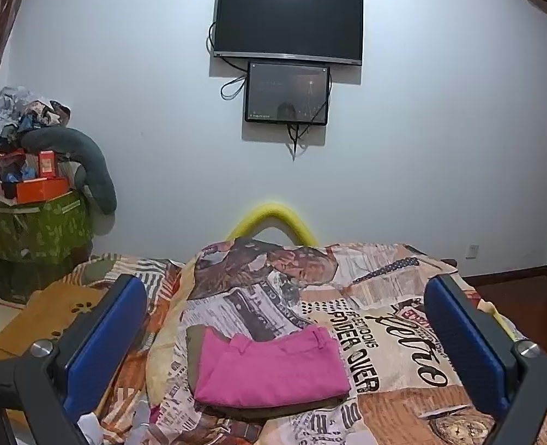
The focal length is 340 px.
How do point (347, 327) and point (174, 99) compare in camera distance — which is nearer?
point (347, 327)

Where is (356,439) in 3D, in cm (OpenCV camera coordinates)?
(11.0, 30.4, 38.4)

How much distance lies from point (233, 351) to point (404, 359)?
31.9cm

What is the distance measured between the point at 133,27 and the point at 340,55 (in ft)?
3.581

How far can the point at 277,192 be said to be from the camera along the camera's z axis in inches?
67.30

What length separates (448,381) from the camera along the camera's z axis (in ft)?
1.683

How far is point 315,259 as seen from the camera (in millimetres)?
986

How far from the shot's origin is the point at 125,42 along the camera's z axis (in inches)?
57.08

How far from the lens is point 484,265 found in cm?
193.2

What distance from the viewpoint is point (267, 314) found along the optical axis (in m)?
0.819

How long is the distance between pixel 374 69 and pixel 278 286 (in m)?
1.258

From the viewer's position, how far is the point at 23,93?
53.54 inches

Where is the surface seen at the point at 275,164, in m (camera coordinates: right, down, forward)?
(0.008, -0.292, 1.666)

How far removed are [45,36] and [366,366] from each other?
2165mm

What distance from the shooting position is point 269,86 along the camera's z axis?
1.479m

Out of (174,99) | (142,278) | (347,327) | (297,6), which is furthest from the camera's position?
(174,99)

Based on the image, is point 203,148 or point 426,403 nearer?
point 426,403

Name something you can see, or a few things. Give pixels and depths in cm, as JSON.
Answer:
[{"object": "TV", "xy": [289, 17], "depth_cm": 138.6}, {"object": "newspaper-print bedspread", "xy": [398, 382], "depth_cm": 51.2}]
